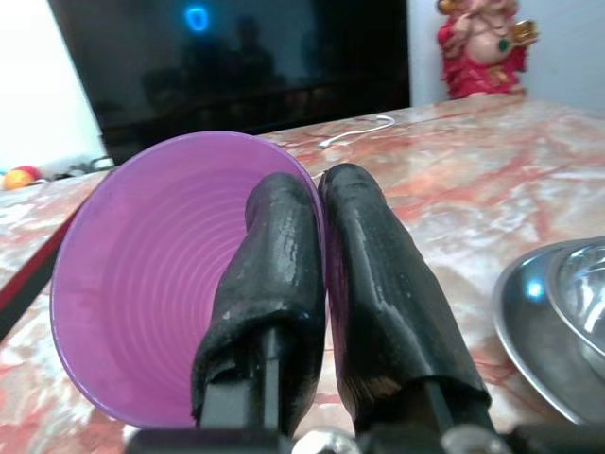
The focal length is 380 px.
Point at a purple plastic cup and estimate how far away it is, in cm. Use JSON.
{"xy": [152, 241], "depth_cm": 12.0}
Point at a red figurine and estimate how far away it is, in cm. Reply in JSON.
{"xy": [484, 46], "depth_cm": 123.8}
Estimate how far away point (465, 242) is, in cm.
38.0
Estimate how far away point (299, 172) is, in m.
0.099
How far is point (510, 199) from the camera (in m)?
0.447
